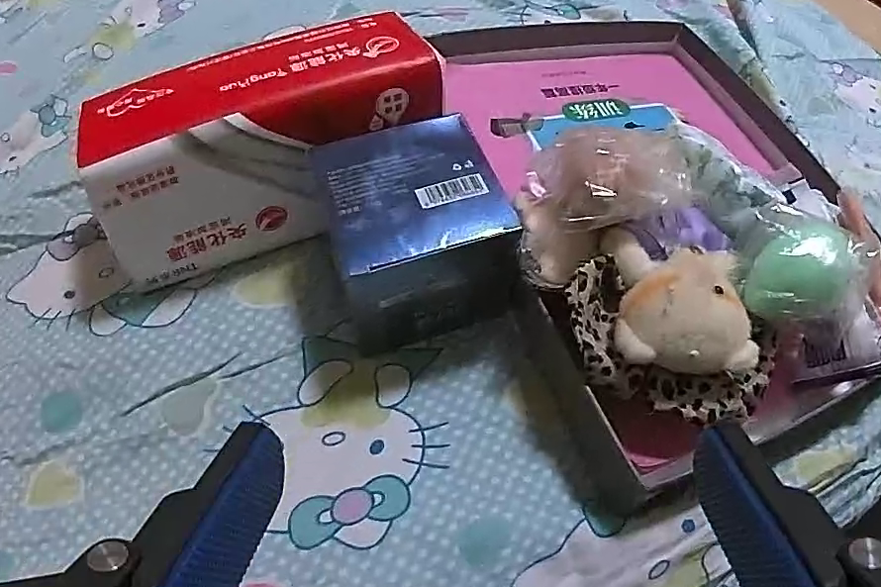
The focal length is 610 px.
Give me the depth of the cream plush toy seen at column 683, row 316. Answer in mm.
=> Roughly 220 mm.
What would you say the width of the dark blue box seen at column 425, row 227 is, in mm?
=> It measures about 75 mm.
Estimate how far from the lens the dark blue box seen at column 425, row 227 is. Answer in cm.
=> About 24.1 cm from the camera.
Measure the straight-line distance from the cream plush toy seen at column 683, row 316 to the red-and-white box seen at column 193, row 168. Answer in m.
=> Just about 0.214 m.
